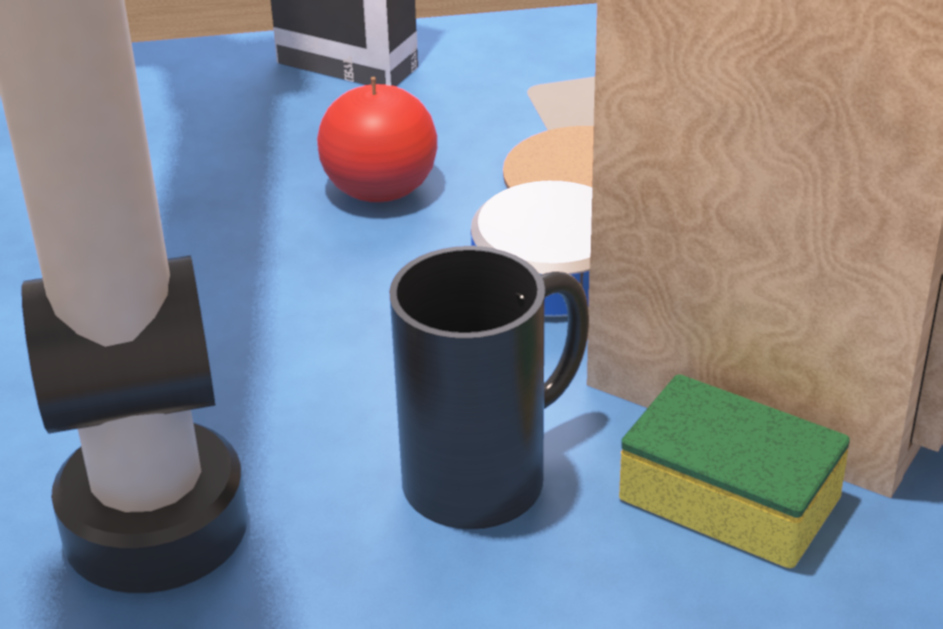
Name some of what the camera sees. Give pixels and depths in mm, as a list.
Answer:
- sponge (733, 469): 684 mm

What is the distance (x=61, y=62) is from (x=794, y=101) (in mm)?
283

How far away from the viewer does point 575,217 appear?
33.20 inches

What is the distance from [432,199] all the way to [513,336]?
285 millimetres

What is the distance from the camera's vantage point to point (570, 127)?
978 mm

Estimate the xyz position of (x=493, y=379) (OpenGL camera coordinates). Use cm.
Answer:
(0.9, -2.7, -66.2)

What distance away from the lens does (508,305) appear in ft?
2.318

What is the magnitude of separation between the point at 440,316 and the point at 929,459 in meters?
0.236

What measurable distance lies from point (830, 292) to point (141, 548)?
1.006 ft

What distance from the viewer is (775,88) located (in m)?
0.640

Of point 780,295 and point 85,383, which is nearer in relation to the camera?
point 85,383

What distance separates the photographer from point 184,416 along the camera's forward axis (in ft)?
2.180

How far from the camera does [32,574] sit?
2.279ft

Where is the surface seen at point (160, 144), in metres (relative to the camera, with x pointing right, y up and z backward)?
(-0.190, 0.103, -0.981)

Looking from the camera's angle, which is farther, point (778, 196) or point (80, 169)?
point (778, 196)

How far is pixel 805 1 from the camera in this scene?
0.612 metres

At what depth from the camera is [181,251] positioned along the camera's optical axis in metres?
0.889

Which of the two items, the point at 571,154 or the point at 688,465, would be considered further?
the point at 571,154
